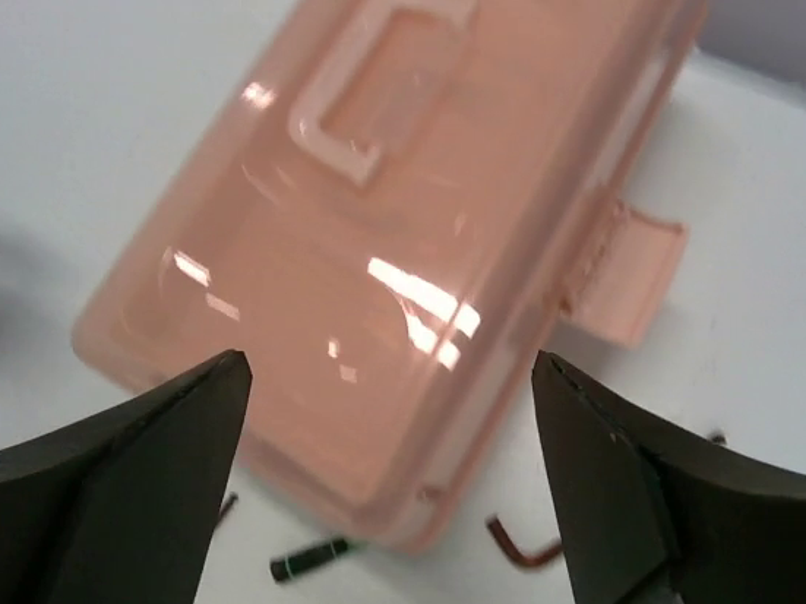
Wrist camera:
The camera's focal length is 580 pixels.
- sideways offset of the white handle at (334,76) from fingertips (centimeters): 4 to the left
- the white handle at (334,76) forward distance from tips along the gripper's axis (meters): 0.21
